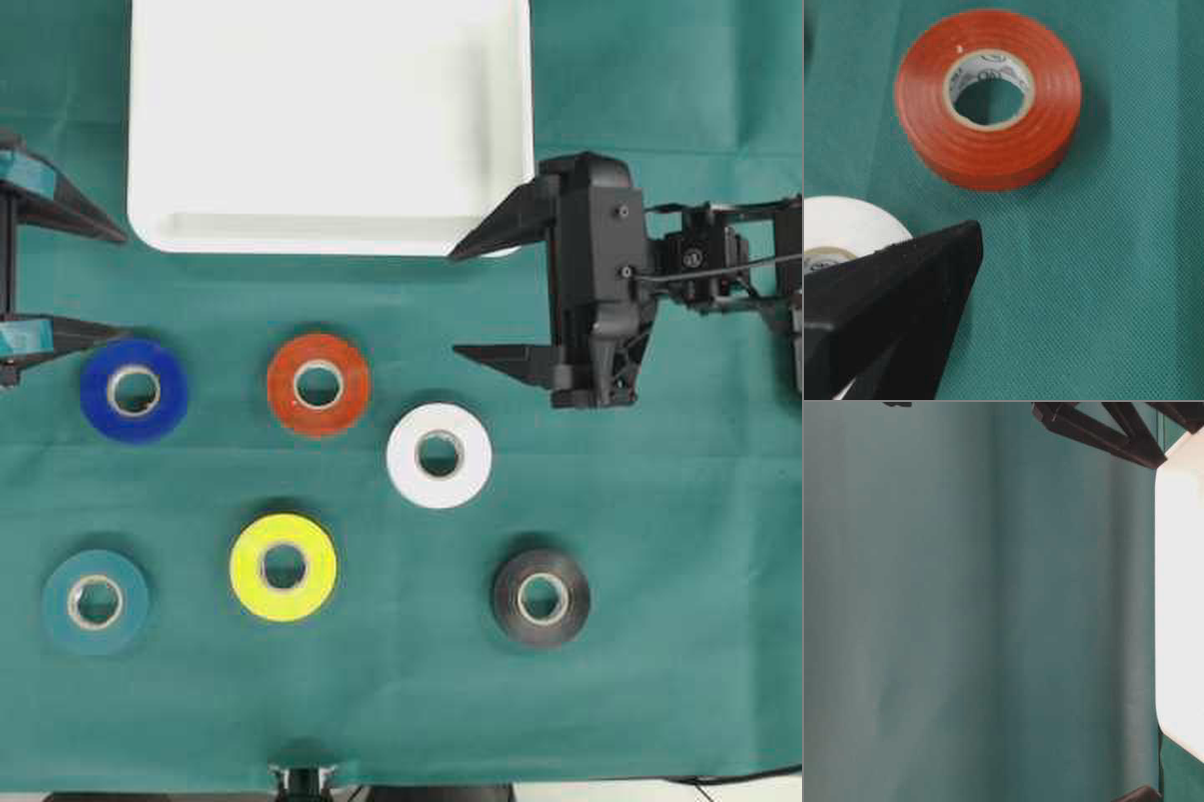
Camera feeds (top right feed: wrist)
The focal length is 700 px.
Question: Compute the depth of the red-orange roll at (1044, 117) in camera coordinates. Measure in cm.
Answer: I'd say 27.6 centimeters.

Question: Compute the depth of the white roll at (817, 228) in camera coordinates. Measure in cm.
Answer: I'd say 25.5 centimeters.

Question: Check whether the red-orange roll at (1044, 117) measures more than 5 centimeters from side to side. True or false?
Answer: true

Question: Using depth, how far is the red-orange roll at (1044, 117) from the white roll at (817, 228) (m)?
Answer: 0.095 meters

